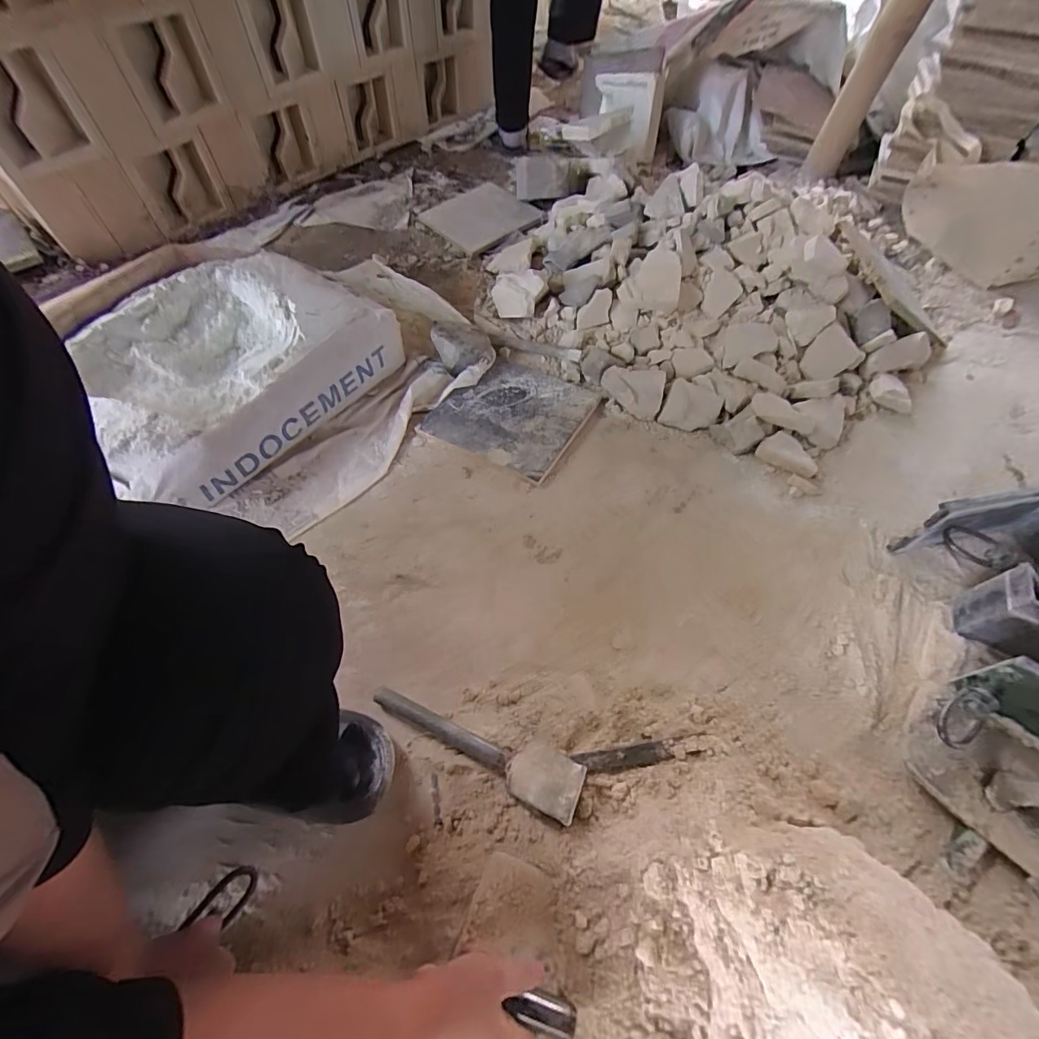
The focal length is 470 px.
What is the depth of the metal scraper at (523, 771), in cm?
53.6
